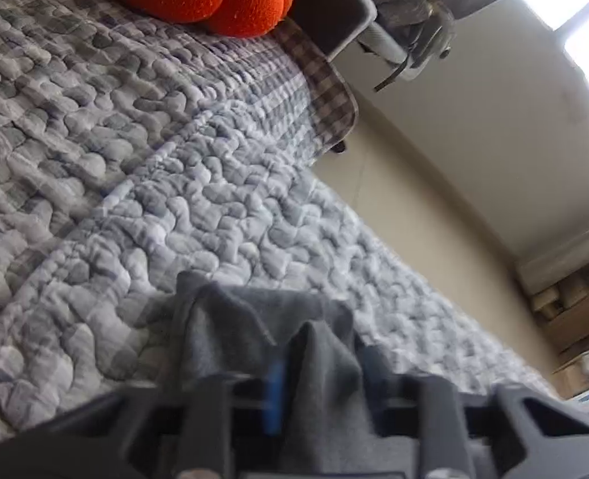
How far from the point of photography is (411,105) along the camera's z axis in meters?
2.101

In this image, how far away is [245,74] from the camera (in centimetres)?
43.2

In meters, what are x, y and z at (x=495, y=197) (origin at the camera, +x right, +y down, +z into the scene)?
(1.131, -0.249, 2.223)

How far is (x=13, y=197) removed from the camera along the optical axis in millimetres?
169

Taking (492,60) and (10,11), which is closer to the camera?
(10,11)

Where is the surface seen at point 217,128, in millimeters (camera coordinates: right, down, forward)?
(-54, -77, 288)

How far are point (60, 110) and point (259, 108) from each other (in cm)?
23.9

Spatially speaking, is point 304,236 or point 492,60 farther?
point 492,60

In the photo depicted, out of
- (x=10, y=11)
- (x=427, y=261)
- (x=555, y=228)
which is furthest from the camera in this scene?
(x=555, y=228)

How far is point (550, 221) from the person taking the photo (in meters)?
2.197

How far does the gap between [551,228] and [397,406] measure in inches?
102.38

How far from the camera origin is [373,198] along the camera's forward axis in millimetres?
1585

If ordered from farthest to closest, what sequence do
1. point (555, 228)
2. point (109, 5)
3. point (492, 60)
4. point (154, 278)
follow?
point (555, 228)
point (492, 60)
point (109, 5)
point (154, 278)

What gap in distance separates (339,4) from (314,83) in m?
0.136

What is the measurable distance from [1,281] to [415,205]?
1854 millimetres

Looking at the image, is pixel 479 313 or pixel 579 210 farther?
pixel 579 210

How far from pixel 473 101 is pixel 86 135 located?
7.132 feet

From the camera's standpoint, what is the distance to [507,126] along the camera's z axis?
202.3cm

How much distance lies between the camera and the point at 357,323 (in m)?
0.260

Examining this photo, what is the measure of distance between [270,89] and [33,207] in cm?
35.3

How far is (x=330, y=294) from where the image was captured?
9.92 inches

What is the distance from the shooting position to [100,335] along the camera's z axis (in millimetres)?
145

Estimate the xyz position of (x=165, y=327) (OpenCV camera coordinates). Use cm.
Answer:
(-5.3, 3.5, 16.6)
